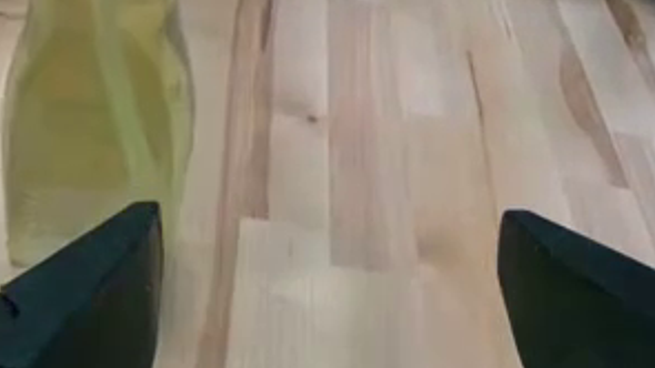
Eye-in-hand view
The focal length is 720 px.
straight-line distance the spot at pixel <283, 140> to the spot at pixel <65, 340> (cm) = 32
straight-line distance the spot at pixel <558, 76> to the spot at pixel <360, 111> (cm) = 15
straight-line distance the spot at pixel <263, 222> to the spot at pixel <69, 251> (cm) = 26
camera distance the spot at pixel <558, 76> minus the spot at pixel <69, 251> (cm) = 39
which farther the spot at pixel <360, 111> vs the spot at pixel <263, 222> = spot at pixel <360, 111>
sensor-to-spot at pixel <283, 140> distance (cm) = 38
